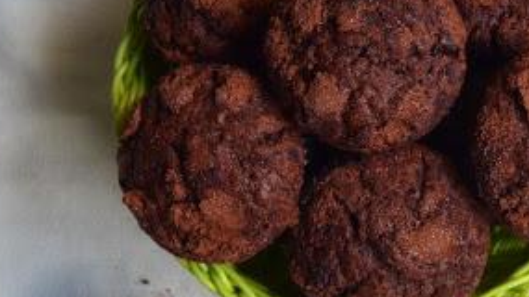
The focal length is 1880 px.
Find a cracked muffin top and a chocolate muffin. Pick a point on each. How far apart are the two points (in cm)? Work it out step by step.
Cracked muffin top: pixel (366, 51), depth: about 66.5 cm
Chocolate muffin: pixel (390, 244), depth: about 67.8 cm
Offset in the image plane: about 6.9 cm
Depth offset = 67.8 - 66.5 = 1.3 cm
Distance = sqrt(offset in the image plane^2 + depth offset^2) = sqrt(6.9^2 + 1.3^2) = 7.0 cm
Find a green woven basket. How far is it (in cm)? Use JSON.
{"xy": [271, 268], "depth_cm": 74.4}
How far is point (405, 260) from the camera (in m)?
0.676
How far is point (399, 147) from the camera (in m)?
0.687
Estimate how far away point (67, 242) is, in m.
0.818
